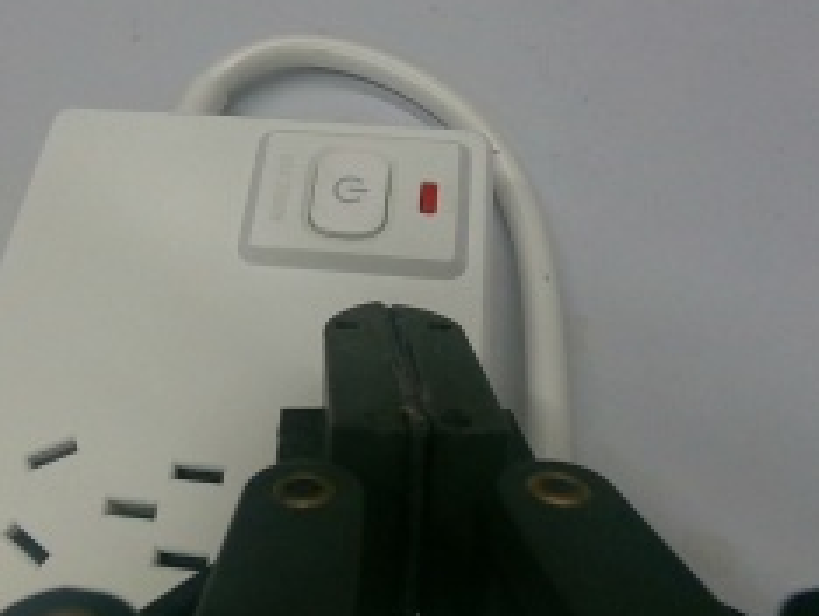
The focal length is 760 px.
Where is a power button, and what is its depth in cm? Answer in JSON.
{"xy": [351, 176], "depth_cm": 13.3}
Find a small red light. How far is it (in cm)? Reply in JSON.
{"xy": [428, 187], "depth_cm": 13.1}
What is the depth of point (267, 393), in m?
0.118
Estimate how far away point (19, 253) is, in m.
0.134
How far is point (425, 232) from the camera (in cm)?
12.8
